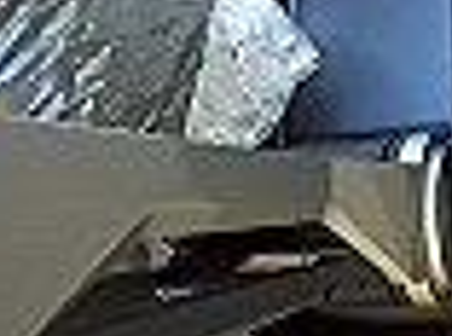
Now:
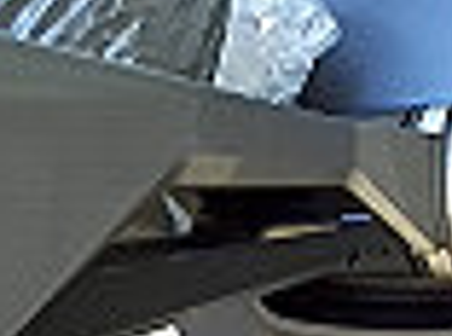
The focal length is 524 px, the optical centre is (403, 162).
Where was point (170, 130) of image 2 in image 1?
[148, 186]
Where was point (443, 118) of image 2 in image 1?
[423, 147]
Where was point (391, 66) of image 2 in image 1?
[376, 92]
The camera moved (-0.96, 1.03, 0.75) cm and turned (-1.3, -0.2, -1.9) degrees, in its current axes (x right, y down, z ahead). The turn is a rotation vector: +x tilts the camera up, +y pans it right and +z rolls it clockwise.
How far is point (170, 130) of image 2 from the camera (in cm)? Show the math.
In image 1: (148, 186)
Lens distortion: small
Corrected for the turn = (148, 186) rotated by (1.3, 0.2, 1.9) degrees = (150, 166)
Shift in y = 166 - 130 = 36 px
Pixels from centre = 166 - 162 = 4 px
Depth = (focal length * move down - pixels from centre * move ahead) / shift = (524 * 1.03 - 4 * 0.75) / 36 = (539.72 - 3) / 36 = 536.72 / 36 = 14.9 cm
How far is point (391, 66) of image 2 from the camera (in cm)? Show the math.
In image 1: (376, 92)
Lens distortion: small
Corrected for the turn = (376, 92) rotated by (1.3, 0.2, 1.9) degrees = (380, 79)
Shift in y = 79 - 66 = 13 px
Pixels from centre = 79 - 162 = -83 px
Depth = (focal length * move down - pixels from centre * move ahead) / shift = (524 * 1.03 - (-83) * 0.75) / 13 = (539.72 - (-62.25)) / 13 = 601.97 / 13 = 46.3 cm
